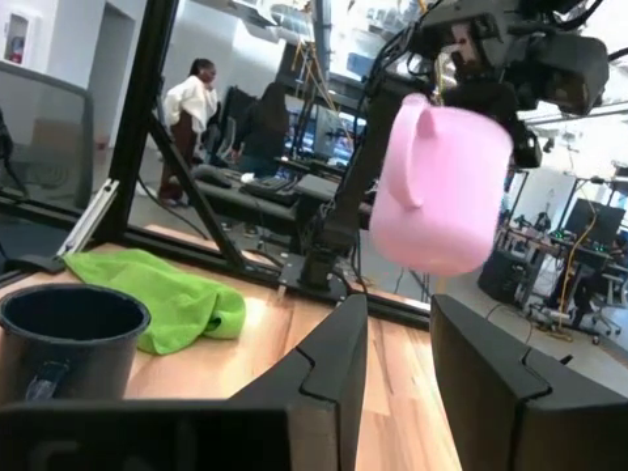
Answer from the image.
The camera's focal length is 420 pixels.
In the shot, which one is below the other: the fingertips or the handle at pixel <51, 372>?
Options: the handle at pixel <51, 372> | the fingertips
the handle at pixel <51, 372>
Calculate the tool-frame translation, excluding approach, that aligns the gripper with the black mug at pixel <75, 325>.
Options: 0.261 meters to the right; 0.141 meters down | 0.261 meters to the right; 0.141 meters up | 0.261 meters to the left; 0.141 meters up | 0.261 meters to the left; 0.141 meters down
0.261 meters to the left; 0.141 meters down
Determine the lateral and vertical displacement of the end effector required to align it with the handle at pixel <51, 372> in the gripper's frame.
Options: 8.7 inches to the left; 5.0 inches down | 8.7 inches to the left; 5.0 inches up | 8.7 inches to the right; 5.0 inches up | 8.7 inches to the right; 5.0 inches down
8.7 inches to the left; 5.0 inches down
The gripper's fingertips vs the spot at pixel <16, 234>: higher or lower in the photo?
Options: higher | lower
lower
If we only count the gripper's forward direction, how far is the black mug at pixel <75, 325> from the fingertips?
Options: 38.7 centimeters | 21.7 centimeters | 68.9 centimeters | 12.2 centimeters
21.7 centimeters
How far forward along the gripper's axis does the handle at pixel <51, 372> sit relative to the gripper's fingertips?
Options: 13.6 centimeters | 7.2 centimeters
13.6 centimeters
